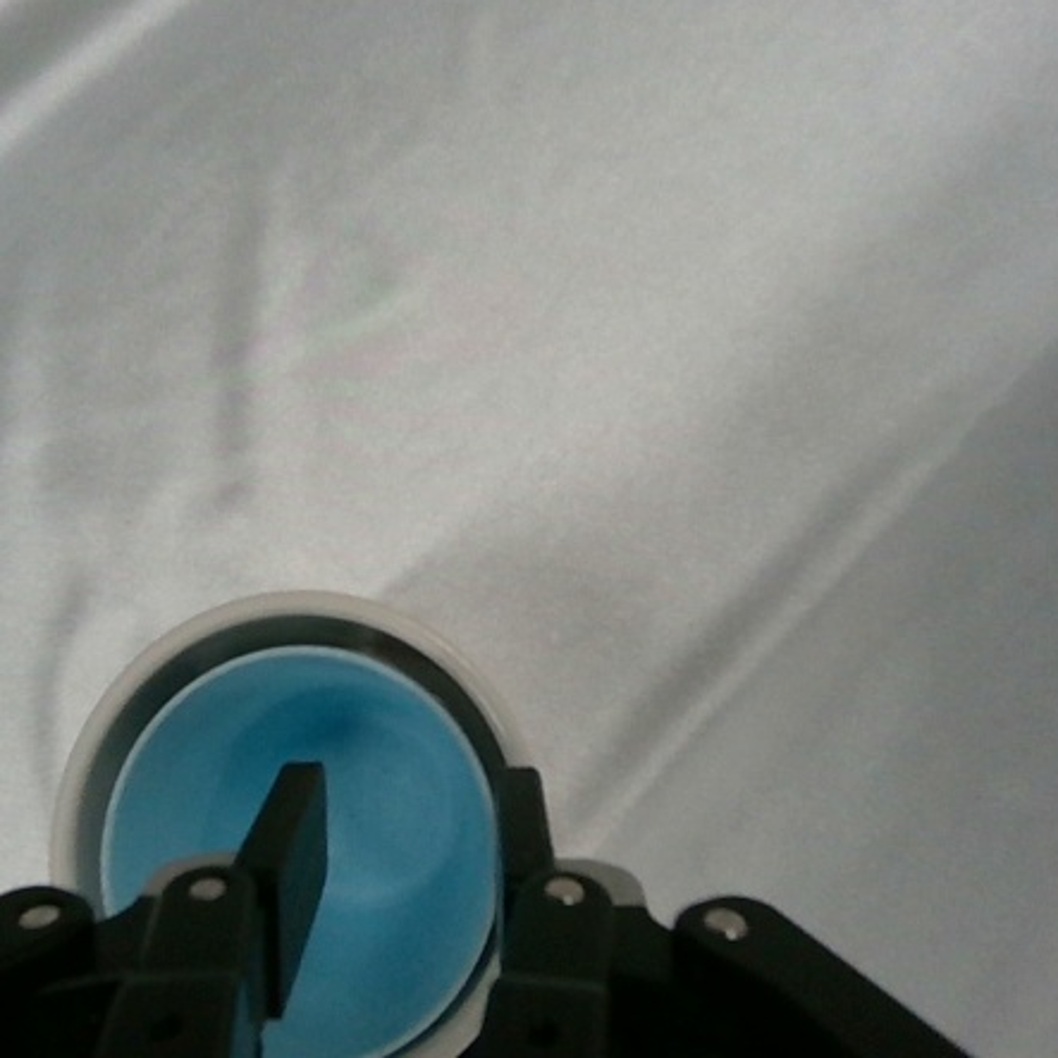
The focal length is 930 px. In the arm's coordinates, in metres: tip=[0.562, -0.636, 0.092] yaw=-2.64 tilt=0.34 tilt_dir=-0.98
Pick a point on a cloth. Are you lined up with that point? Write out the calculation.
Cloth: pixel (693, 306)
Spot straight below the gripper: (424, 824)
Offset right in the picture ≈ 0.078 m
Offset up in the picture ≈ 0.145 m
Picture right, in the arm's axes = (cos(yaw), sin(yaw)) = (cos(-2.64), sin(-2.64)) = (-0.877, -0.481)
Picture up, in the arm's axes = (-sin(yaw), cos(yaw)) = (0.481, -0.877)
Move = offset right * picture right + offset up * picture up = 0.078 * (-0.877, -0.481) + 0.145 * (0.481, -0.877) = (0.001, -0.165) m
New position = tip + move = (0.562, -0.636) + (0.001, -0.165) = (0.563, -0.801) m
Length of the move = sqrt(0.001^2 + (-0.165)^2) = 0.165 m
Lined up (within 0.02 m)? 0.165 >= 0.02, so no
